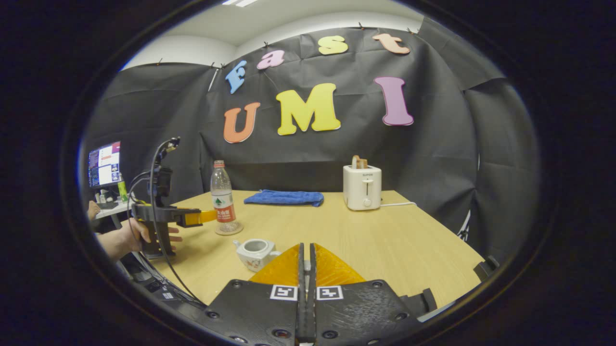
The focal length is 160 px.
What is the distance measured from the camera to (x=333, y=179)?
2.491 feet

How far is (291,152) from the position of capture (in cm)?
81.5

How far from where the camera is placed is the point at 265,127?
0.864m

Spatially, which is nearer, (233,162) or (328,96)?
(328,96)

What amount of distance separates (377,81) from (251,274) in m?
0.922

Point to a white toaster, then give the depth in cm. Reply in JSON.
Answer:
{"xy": [362, 187], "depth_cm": 49.2}

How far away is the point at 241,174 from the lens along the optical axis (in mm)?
927

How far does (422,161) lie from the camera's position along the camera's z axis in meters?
0.578

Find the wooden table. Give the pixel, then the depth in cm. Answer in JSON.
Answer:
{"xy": [385, 240], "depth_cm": 29.6}

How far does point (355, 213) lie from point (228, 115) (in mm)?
1123

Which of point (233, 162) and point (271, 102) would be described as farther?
point (233, 162)

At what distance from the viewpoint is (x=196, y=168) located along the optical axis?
1.019 meters

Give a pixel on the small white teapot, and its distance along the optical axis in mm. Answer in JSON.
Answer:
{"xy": [255, 252], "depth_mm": 198}

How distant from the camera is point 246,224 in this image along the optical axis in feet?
1.425

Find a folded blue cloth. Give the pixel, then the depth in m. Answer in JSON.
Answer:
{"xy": [284, 197], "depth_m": 0.655}

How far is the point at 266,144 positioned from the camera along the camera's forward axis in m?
0.863

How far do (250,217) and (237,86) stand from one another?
1167mm

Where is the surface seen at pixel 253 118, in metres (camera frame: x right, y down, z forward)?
(-0.366, -0.440, 0.893)

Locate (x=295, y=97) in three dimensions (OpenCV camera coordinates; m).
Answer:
(-0.084, -0.535, 0.781)

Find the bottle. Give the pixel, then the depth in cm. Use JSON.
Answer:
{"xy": [223, 197], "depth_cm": 35.8}

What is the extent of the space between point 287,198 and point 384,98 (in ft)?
2.287

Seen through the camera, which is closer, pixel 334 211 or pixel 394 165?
pixel 334 211

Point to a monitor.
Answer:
(104, 163)
